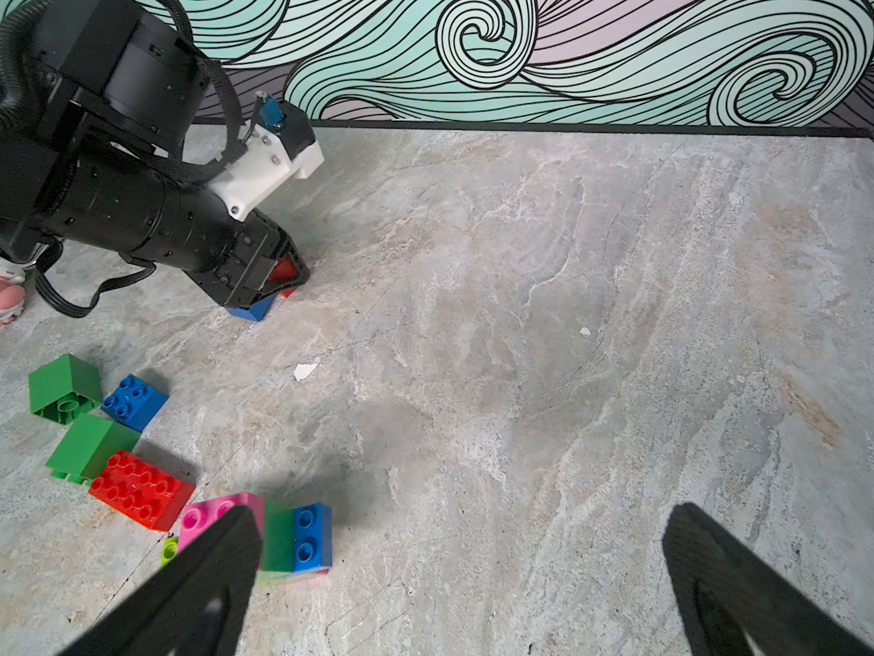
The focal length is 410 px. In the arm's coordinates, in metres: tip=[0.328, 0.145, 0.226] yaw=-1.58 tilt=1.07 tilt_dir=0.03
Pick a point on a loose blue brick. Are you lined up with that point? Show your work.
Loose blue brick: pixel (134, 401)
Spot straight below the gripper: (473, 575)
Offset right in the image ~ -0.275 m
Offset up in the image ~ 0.107 m
Image right, in the arm's axes = (cos(yaw), sin(yaw)) = (cos(-1.58), sin(-1.58)) = (-0.009, -1.000)
Image up, in the arm's axes = (-sin(yaw), cos(yaw)) = (1.000, -0.009)
Move = offset right * image right + offset up * image up = -0.275 * (-0.009, -1.000) + 0.107 * (1.000, -0.009) = (0.109, 0.274) m
Target = tip + move = (0.328, 0.145) + (0.109, 0.274) = (0.437, 0.419) m
Length of the move = sqrt(0.109**2 + 0.274**2) = 0.295 m
Lined up (within 0.02 m)? 0.295 >= 0.02, so no
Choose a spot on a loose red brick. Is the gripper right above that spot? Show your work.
Loose red brick: pixel (141, 489)
Spot straight below the gripper: (473, 575)
Offset right in the image ~ -0.242 m
Offset up in the image ~ 0.046 m
Image right, in the arm's axes = (cos(yaw), sin(yaw)) = (cos(-1.58), sin(-1.58)) = (-0.009, -1.000)
Image up, in the arm's axes = (-sin(yaw), cos(yaw)) = (1.000, -0.009)
Move = offset right * image right + offset up * image up = -0.242 * (-0.009, -1.000) + 0.046 * (1.000, -0.009) = (0.048, 0.242) m
Target = tip + move = (0.328, 0.145) + (0.048, 0.242) = (0.376, 0.387) m
Length of the move = sqrt(0.048**2 + 0.242**2) = 0.247 m
Lined up (within 0.02 m)? 0.247 >= 0.02, so no
